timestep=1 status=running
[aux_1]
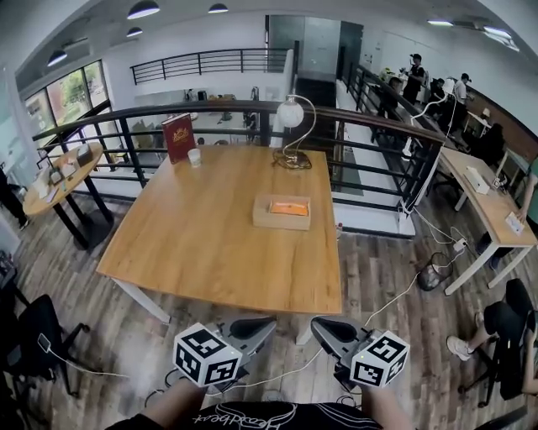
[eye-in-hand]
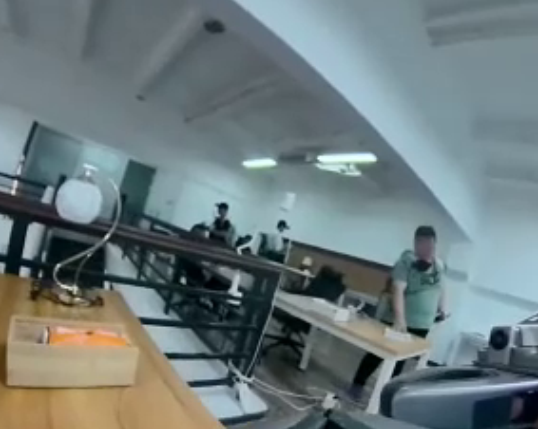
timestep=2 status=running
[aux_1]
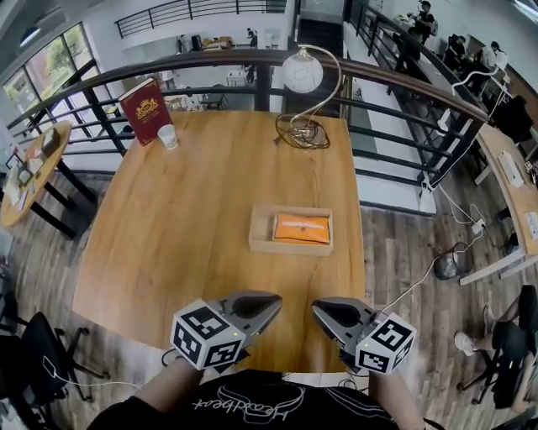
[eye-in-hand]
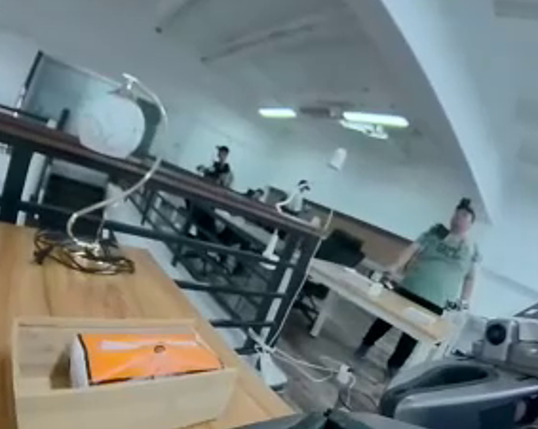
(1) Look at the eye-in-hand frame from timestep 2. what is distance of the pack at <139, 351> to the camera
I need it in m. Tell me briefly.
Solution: It's roughly 0.29 meters from the lens.
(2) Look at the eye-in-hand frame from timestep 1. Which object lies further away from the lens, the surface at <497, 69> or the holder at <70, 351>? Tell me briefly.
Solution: The surface at <497, 69> is deeper.
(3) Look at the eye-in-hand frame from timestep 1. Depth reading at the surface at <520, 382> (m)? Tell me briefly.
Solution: 0.11 meters.
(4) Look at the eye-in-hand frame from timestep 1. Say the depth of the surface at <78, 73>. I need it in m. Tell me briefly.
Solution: Its depth is about 5.58 meters.
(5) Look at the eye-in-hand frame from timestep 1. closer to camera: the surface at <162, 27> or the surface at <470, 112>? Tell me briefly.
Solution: The surface at <470, 112> sits closer.
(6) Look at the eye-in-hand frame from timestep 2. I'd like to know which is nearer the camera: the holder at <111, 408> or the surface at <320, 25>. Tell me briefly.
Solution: It's the holder at <111, 408>.
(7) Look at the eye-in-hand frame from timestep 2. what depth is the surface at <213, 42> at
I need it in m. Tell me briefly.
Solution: Somewhere near 5.53 meters.
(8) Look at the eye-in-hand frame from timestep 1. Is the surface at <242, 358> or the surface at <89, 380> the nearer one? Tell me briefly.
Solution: It looks like the surface at <89, 380> is nearer.
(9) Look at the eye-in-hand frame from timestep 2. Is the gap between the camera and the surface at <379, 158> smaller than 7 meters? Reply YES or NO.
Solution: YES
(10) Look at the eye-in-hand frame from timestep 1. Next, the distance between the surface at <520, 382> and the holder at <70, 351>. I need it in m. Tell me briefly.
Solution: Roughly 0.62 meters.
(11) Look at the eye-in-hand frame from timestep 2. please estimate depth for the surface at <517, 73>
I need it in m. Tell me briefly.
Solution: It's about 2.48 meters away.
